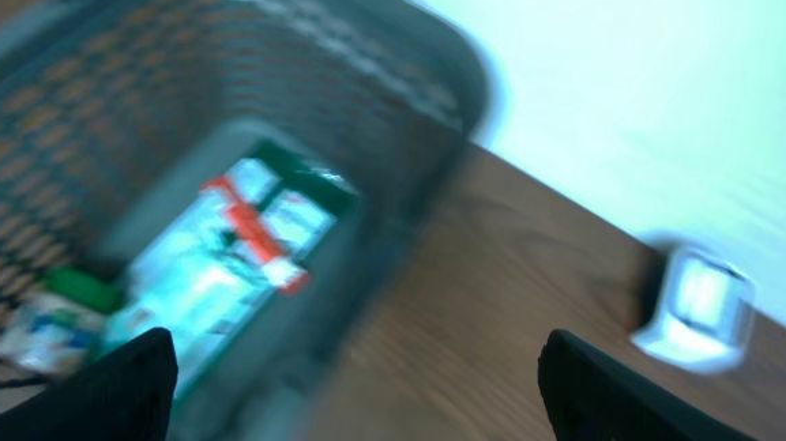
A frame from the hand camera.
Prompt: Tell me the sideways offset of the small tub located at (45, 332) relative to the end effector.
A) left 262 mm
B) right 262 mm
Response: A

Prompt: How far is it, along the gripper's heading, from the fingertips to the small tub located at (45, 332)?
A) 211 mm
B) 360 mm
Response: A

